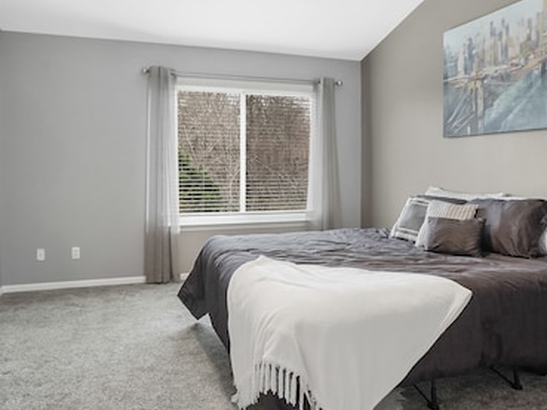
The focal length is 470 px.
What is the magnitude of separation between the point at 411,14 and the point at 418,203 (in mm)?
2047

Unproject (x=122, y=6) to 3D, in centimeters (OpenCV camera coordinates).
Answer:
(-136, -179, 423)

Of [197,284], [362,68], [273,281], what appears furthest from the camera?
[362,68]

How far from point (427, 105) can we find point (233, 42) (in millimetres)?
2100

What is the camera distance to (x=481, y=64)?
3630 mm

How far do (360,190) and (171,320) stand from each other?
279 centimetres

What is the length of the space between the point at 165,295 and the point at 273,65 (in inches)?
106

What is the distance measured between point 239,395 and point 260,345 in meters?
0.44

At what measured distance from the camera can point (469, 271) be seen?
8.15 ft

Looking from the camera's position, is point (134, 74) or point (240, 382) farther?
point (134, 74)

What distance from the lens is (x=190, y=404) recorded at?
2439 mm

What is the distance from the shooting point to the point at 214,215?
5227mm

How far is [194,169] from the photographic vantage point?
16.9 ft

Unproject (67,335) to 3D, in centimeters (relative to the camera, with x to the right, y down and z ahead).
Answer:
(-144, 91, 349)

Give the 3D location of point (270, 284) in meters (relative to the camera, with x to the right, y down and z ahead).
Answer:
(-0.01, 0.37, 2.25)

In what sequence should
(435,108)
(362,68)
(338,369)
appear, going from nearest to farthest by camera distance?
1. (338,369)
2. (435,108)
3. (362,68)

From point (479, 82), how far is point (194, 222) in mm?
3092

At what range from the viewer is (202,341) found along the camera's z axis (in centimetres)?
333

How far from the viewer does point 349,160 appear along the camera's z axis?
5.54m

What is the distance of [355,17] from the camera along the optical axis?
4.56m

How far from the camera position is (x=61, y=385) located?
2701 millimetres

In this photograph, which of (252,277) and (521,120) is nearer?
(252,277)

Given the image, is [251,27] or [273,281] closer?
[273,281]
